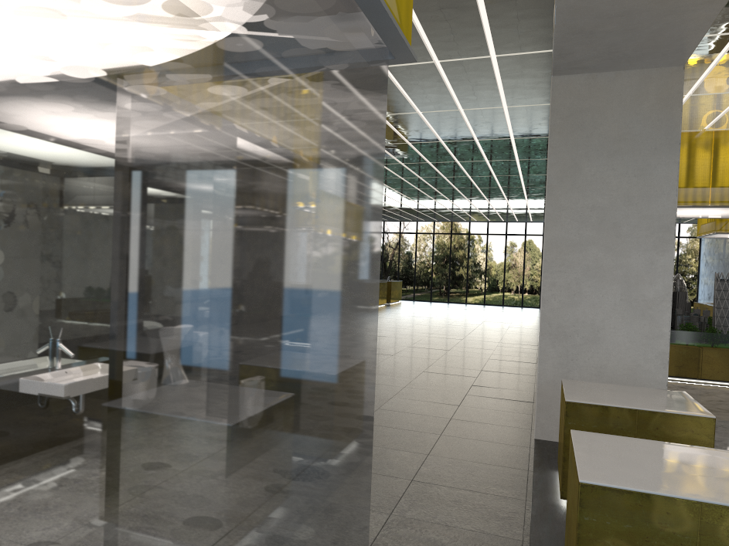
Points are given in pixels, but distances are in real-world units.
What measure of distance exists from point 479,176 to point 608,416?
1898 centimetres

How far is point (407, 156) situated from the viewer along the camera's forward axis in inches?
834

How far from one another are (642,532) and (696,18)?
6126 millimetres

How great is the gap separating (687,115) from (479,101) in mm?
4607

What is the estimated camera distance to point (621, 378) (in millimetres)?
10353

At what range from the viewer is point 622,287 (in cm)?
1035

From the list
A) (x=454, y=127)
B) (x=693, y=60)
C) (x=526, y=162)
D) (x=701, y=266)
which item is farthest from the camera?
(x=701, y=266)

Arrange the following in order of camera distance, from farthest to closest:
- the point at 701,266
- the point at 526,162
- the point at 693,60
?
1. the point at 701,266
2. the point at 526,162
3. the point at 693,60

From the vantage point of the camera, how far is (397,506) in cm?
706

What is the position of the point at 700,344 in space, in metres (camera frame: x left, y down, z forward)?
(-7.88, 1.73, 18.11)

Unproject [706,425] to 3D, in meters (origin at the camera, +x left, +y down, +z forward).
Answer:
(-3.21, 1.48, 7.26)

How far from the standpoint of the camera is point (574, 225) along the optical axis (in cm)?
1049

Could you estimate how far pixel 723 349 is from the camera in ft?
58.1

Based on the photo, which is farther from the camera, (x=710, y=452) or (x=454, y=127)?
(x=454, y=127)

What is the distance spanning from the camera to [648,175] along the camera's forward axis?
10273 millimetres

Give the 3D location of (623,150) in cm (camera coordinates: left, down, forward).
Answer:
(-354, -173, 1035)

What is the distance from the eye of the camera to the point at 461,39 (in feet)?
34.1

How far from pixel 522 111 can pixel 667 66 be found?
5102 mm

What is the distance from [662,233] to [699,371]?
893 centimetres

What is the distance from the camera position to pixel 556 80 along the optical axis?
10.5 meters

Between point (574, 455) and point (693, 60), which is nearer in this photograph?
point (574, 455)

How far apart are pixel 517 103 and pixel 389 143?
502 centimetres

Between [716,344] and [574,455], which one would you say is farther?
[716,344]
